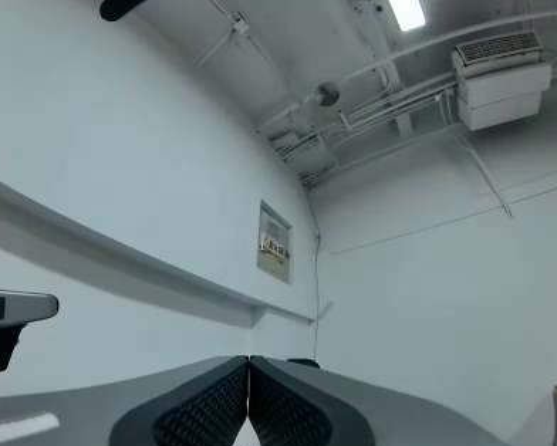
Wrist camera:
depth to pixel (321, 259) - 2.055 m
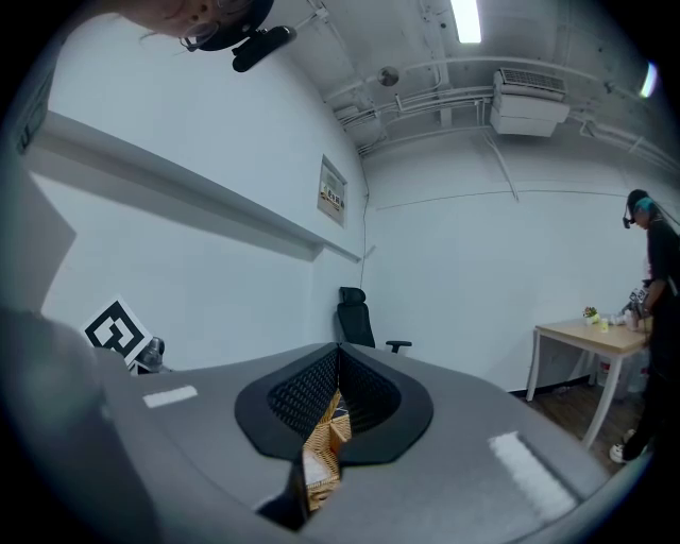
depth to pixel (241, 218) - 0.756 m
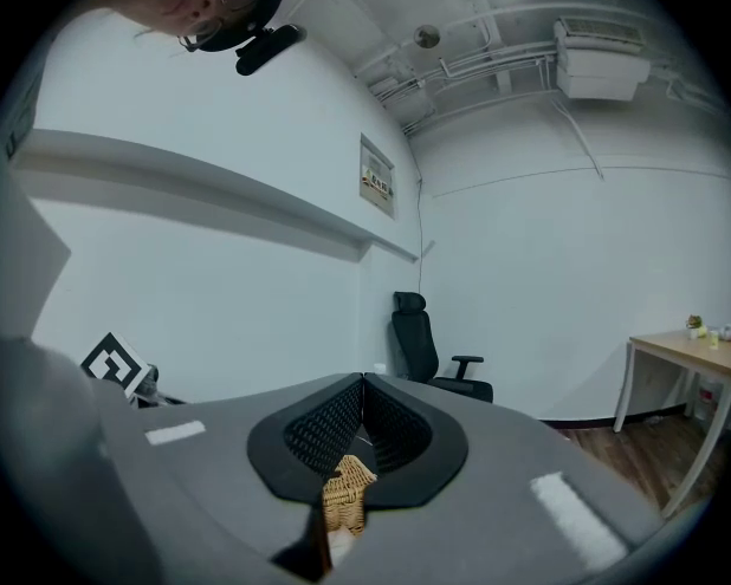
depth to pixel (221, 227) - 0.540 m
